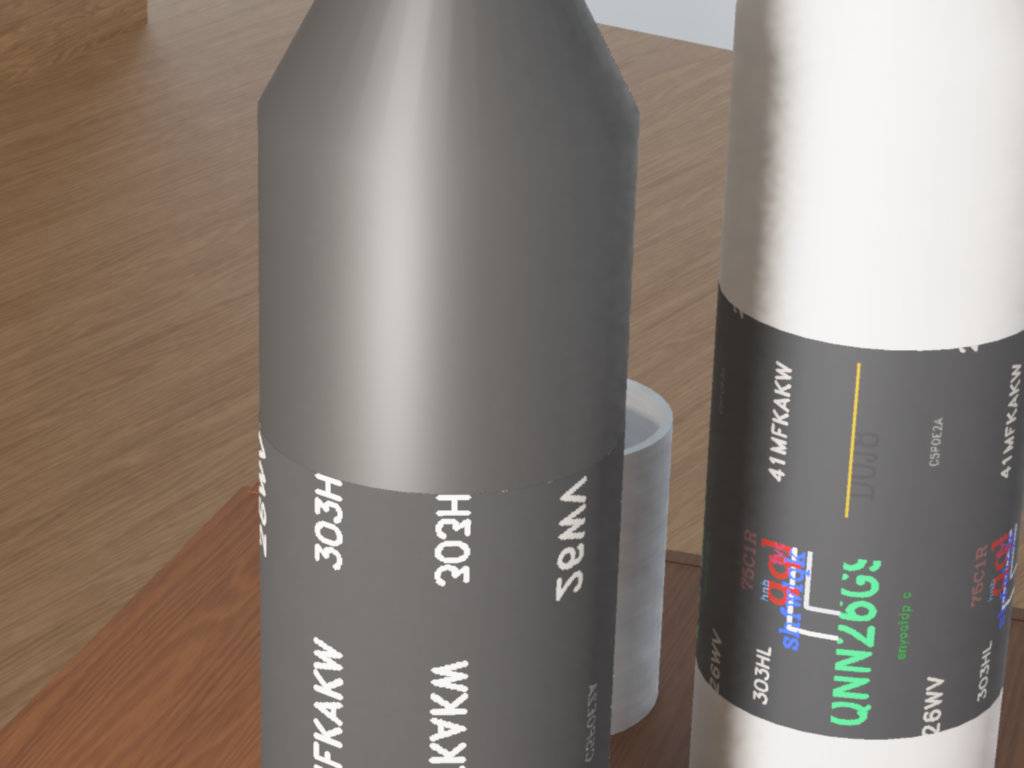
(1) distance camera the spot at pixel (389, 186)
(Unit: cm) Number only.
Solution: 61.7
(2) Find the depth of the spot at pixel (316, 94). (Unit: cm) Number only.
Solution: 62.6
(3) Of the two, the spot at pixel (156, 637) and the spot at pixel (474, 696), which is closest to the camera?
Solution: spot at pixel (474, 696)
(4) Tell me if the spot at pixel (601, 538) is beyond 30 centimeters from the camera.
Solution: yes
